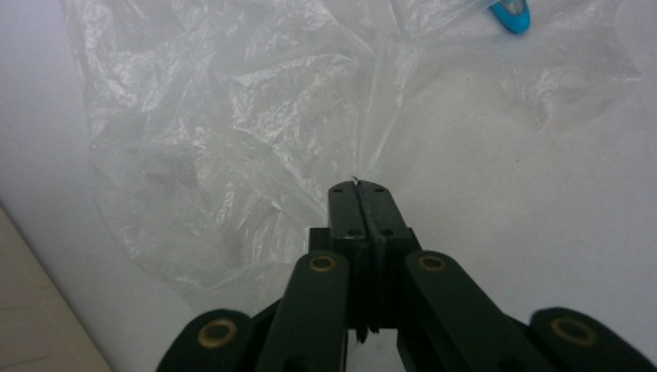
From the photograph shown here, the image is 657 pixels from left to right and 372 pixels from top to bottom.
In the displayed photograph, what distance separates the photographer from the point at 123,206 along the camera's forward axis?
130mm

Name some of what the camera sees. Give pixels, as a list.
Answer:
- clear plastic bag (233, 117)

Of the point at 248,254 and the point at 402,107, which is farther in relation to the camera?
the point at 402,107

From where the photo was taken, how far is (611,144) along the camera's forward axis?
134 millimetres

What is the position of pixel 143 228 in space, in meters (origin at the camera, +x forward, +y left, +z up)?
(0.120, 0.066, -0.015)

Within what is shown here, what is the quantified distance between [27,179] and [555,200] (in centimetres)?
21.6

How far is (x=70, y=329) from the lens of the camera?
11.4 centimetres

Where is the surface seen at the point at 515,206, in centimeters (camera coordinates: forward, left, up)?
(13.0, -7.2, -0.8)

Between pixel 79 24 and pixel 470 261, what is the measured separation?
204 millimetres

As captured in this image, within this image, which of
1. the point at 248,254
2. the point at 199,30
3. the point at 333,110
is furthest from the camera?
the point at 199,30

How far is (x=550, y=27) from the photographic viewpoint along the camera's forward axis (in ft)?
0.487

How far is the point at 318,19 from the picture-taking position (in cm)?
14.9

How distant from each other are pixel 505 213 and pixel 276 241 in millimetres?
88

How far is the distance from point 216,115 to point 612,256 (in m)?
0.162

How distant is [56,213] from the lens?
136 mm

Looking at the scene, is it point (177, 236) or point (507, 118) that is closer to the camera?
point (177, 236)

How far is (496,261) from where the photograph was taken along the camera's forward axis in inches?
4.91

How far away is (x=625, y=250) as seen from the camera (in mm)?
124
